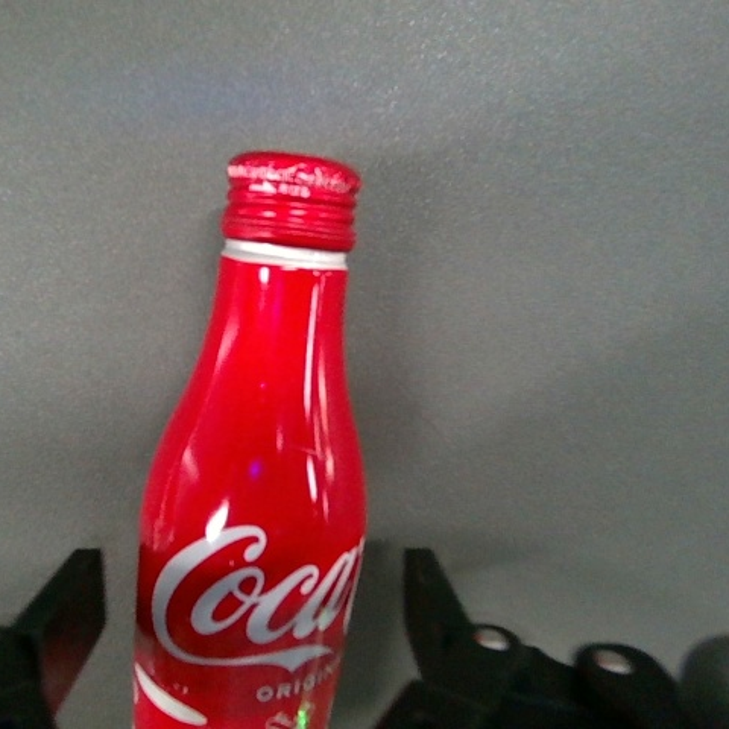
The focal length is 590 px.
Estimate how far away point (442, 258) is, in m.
0.150
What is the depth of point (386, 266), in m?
0.150
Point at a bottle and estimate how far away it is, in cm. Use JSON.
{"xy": [263, 427], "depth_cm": 11.1}
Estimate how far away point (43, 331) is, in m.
0.154
